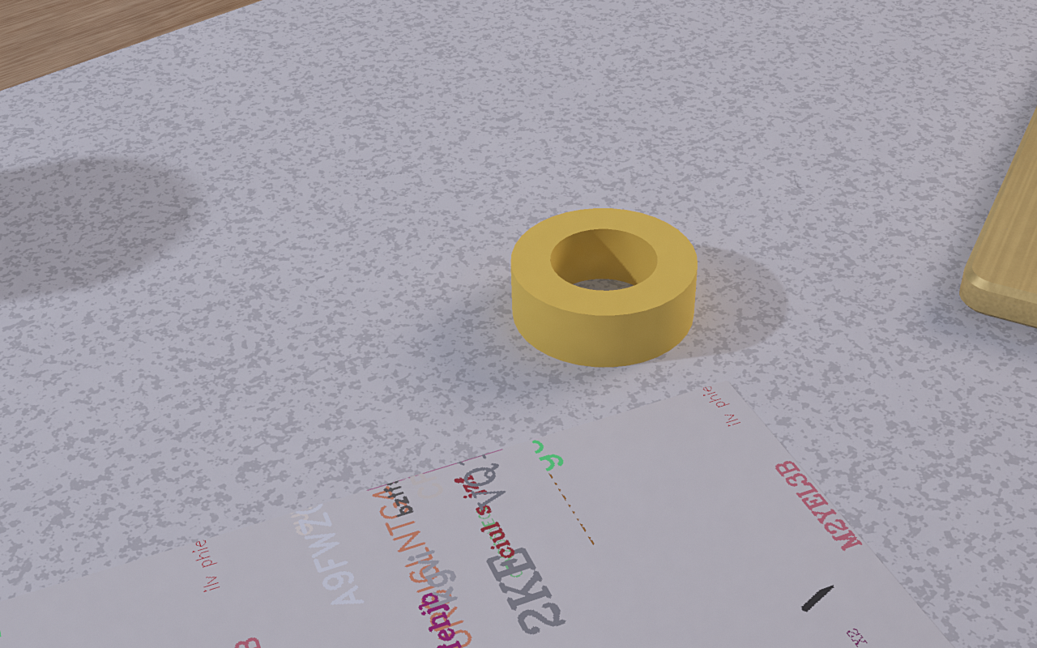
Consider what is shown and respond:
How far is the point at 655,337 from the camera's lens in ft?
1.234

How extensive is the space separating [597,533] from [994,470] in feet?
0.351

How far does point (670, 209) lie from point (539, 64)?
0.387 feet

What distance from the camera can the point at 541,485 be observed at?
0.341 m

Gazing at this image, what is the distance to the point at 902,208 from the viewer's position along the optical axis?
440mm

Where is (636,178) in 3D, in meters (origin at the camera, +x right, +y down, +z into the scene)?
(0.042, -0.051, 0.460)

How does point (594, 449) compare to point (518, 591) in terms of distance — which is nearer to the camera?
point (518, 591)

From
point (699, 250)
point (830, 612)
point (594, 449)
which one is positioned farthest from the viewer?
point (699, 250)

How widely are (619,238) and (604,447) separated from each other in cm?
7.9

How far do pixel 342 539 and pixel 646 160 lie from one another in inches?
7.96

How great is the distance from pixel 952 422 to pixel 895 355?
31 mm

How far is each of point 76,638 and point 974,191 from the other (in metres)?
0.320

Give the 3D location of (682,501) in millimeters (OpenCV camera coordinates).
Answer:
(42, 46, 335)

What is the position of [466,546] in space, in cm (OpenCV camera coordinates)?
(-1.3, 5.5, 32.4)

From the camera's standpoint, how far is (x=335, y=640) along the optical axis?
302 mm

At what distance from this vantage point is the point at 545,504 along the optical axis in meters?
0.335

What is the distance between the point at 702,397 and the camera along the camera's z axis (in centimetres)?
36.7

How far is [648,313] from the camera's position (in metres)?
0.369

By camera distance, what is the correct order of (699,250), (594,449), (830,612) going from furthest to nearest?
1. (699,250)
2. (594,449)
3. (830,612)

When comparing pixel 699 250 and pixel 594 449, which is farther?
pixel 699 250

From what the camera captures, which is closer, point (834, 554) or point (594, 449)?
point (834, 554)

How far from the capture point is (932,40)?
0.540m

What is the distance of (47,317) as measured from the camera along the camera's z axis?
40.3cm
